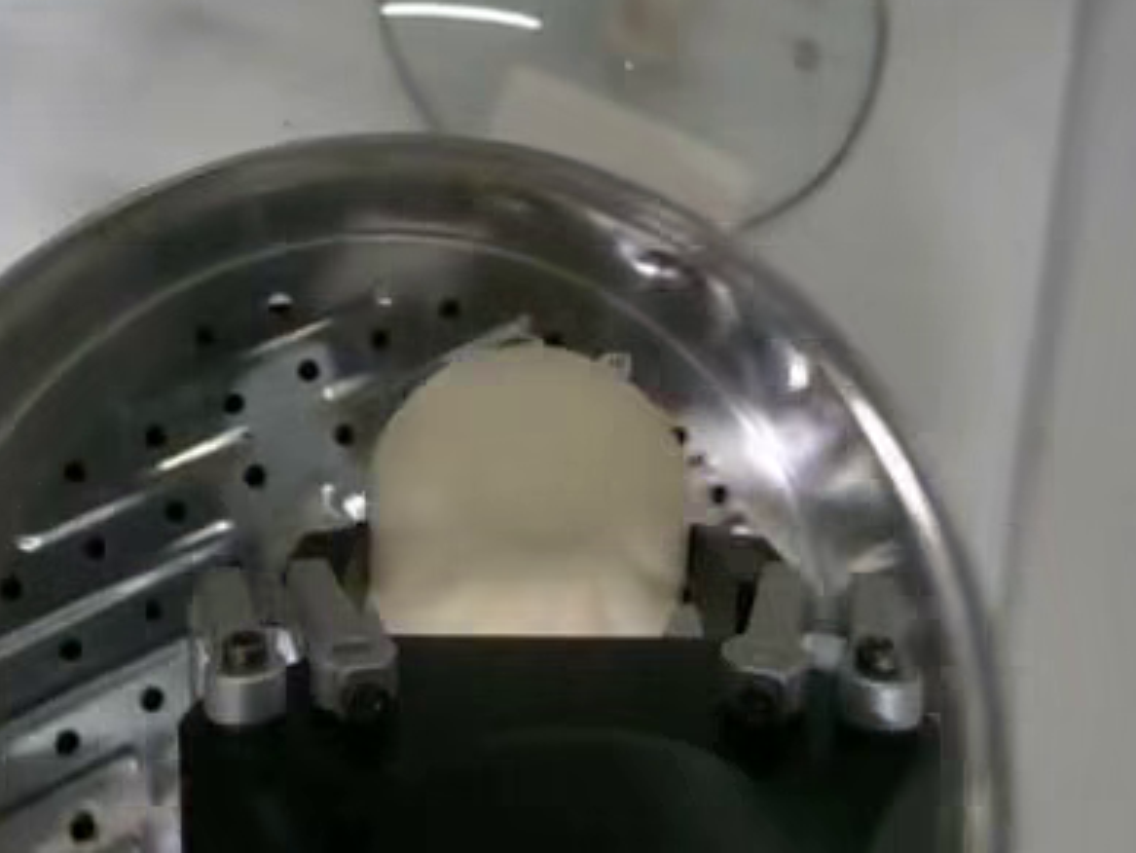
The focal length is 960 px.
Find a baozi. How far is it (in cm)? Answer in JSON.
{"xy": [518, 495], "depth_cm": 21.3}
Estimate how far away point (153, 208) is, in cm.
23.2
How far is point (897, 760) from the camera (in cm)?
13.9
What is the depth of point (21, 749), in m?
0.262
